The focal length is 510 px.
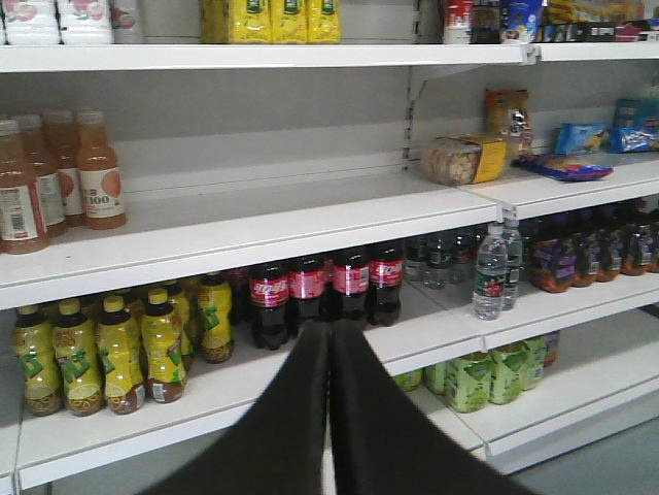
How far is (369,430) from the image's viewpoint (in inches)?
2.89

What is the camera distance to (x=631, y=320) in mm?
1667

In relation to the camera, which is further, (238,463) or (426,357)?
(426,357)

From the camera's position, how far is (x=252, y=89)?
1.069 meters

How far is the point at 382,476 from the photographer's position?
0.061 m

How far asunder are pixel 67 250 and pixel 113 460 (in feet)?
1.096

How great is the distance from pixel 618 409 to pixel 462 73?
989 millimetres

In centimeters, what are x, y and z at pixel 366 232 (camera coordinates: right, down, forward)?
(6.9, -0.1, 88.4)

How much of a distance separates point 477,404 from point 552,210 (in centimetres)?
51.0

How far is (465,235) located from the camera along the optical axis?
1.311 meters

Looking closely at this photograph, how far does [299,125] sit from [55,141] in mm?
491

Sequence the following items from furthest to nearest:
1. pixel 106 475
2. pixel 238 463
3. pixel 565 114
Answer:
pixel 565 114, pixel 106 475, pixel 238 463

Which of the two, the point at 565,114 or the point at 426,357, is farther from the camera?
the point at 565,114

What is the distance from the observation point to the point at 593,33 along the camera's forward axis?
99.7 cm

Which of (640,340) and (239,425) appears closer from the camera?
(239,425)

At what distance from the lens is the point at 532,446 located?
125.6 cm

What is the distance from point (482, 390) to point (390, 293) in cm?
36.7

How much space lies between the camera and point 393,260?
107.8 cm

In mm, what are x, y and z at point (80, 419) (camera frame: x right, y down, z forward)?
(-408, 310, 856)

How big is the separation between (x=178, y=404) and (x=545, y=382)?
0.965 metres

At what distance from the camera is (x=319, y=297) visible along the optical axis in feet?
3.465

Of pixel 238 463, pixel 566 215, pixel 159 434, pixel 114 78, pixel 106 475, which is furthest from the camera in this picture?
pixel 566 215

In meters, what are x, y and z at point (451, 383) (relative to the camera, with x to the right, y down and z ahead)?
(0.301, 0.360, 1.227)
